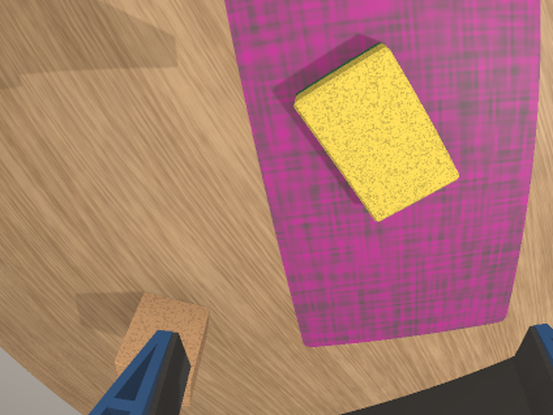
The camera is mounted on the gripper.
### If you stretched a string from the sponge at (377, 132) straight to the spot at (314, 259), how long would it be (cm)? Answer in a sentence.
The Euclidean distance from the sponge at (377, 132) to the spot at (314, 259) measures 13.2 centimetres.

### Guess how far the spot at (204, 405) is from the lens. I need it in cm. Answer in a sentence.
The spot at (204, 405) has a depth from the camera of 49.0 centimetres.

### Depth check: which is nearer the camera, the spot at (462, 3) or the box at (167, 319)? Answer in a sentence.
Comparing the spot at (462, 3) and the box at (167, 319), the smaller distance from the camera belongs to the spot at (462, 3).

